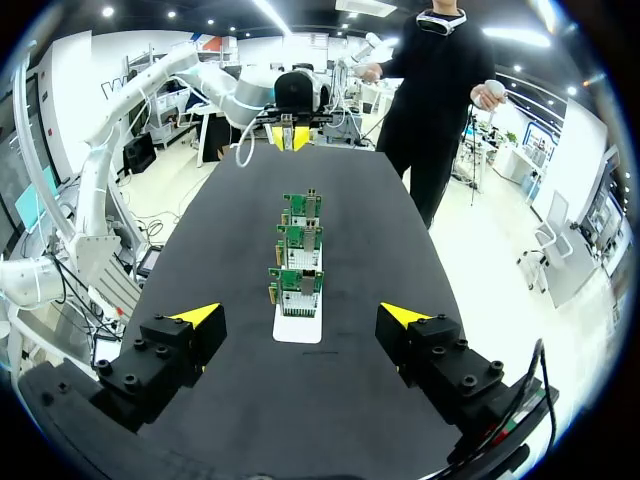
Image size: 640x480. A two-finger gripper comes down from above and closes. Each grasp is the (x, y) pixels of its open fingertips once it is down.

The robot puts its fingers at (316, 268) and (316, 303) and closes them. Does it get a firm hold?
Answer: Yes

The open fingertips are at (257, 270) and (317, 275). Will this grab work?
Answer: No

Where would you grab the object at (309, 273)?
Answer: [[261, 280], [333, 287]]

